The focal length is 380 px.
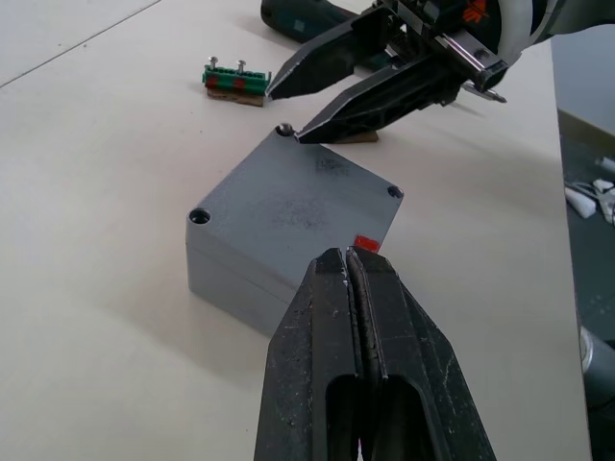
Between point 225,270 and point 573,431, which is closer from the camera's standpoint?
point 225,270

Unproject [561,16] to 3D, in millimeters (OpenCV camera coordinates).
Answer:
(113, -95, 168)

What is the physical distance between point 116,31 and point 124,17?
2.2 centimetres

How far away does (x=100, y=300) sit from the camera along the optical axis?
166mm

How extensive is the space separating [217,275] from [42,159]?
0.129 metres

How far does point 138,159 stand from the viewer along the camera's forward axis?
0.218 metres

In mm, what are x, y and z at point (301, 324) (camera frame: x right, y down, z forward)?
(-1, 17, 67)

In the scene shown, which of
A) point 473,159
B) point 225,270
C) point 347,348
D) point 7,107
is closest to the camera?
point 347,348

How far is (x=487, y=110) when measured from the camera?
0.345 metres

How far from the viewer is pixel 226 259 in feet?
0.475

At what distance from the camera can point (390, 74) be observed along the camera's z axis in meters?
0.166

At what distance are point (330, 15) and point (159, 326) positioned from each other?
279mm

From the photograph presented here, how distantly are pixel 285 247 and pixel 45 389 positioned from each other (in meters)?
0.106

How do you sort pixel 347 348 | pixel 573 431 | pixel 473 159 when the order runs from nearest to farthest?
pixel 347 348 → pixel 573 431 → pixel 473 159

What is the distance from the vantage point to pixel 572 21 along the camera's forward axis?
174 millimetres

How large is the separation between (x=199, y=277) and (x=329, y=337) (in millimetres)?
115

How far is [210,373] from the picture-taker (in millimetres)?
159

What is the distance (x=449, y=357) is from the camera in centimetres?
6.4

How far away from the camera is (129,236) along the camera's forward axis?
18.9 centimetres

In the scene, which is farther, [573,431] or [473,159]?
[473,159]

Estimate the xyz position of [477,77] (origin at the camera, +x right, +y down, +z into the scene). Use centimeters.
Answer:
(6.7, -6.1, 15.1)

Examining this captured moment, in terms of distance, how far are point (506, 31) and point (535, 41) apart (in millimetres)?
25

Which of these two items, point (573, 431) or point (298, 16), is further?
point (298, 16)
